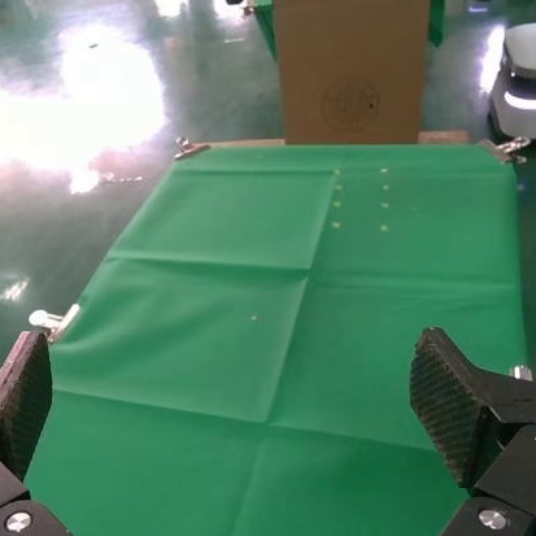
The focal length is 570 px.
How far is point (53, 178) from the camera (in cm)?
243.9
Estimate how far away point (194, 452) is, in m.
0.609
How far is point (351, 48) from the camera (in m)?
1.406
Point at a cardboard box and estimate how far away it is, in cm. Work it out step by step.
Position in the image: (351, 42)
Edge pixels: (280, 72), (425, 72)
Size in pixels = 425 - 280 = 145 px
Actual size ≈ 36.0 cm
Depth = focal length × actual size / size in pixels = 570 × 36.0 / 145 = 141.5 cm
